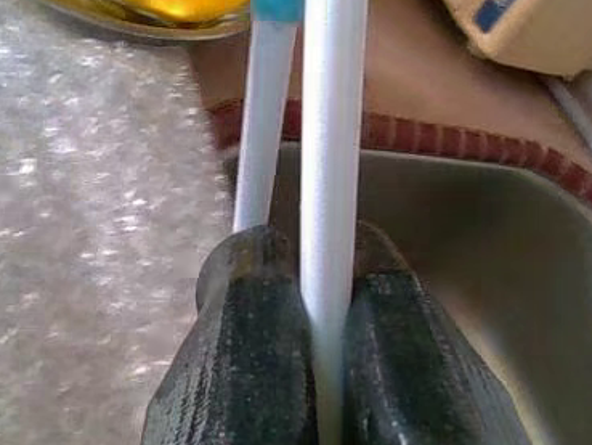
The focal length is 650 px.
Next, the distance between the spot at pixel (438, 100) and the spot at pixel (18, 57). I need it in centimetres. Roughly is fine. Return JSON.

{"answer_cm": 26}

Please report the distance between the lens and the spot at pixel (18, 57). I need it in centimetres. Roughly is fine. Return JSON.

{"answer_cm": 22}

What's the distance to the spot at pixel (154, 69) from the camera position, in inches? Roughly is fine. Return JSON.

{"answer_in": 10}

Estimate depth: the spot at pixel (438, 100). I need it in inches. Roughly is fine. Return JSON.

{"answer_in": 16}

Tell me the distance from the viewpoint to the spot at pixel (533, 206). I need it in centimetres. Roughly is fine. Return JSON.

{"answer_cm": 44}

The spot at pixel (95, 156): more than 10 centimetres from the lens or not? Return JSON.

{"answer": true}

